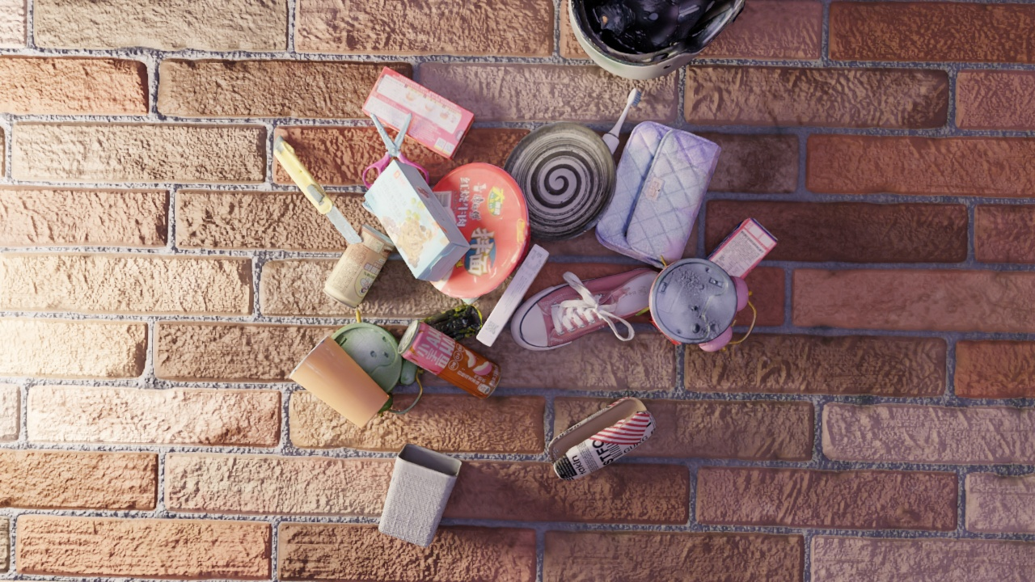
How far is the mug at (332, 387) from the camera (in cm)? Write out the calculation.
Edges: (306, 355), (373, 417)
True size ≈ 12.6 cm
Size in pixels = √((373 - 306)² + (417 - 355)²) = 91 px
Focal length ≈ 740 px
Distance = focal length · true size / size in pixels = 740 · 12.6 / 91 = 102.5 cm
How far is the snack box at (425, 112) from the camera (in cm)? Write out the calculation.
Edges: (372, 88), (463, 137)
True size ≈ 15.5 cm
Size in pixels = √((463 - 372)² + (137 - 88)²) = 103 px
Distance = focal length · true size / size in pixels = 740 · 15.5 / 103 = 111.4 cm
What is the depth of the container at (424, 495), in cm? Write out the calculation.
Edges: (432, 450), (401, 539)
True size ≈ 13.7 cm
Size in pixels = √((432 - 401)² + (539 - 450)²) = 94 px
Distance = focal length · true size / size in pixels = 740 · 13.7 / 94 = 107.9 cm
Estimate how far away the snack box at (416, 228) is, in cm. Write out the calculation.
Edges: (380, 172), (450, 271)
True size ≈ 17.0 cm
Size in pixels = √((450 - 380)² + (271 - 172)²) = 121 px
Distance = focal length · true size / size in pixels = 740 · 17.0 / 121 = 104.0 cm
